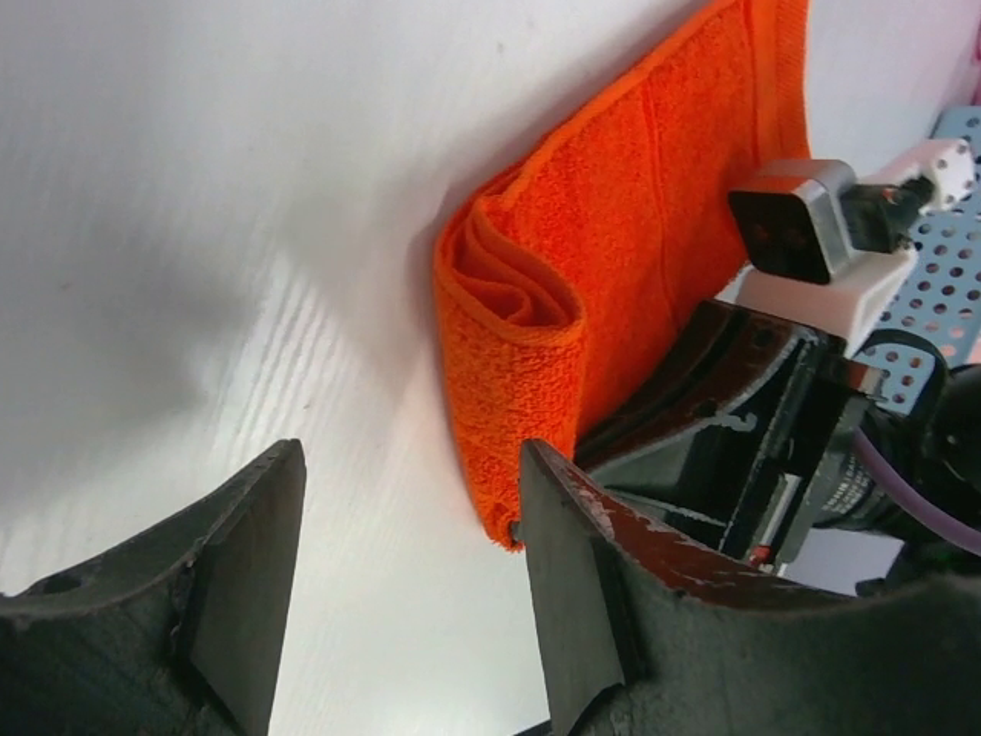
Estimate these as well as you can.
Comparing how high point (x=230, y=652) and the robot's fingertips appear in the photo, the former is lower.
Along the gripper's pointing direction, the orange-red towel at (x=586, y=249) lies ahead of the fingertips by 9.1 centimetres.
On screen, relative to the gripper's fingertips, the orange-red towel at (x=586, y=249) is higher.
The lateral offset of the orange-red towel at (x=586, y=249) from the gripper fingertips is 5.9 centimetres right.
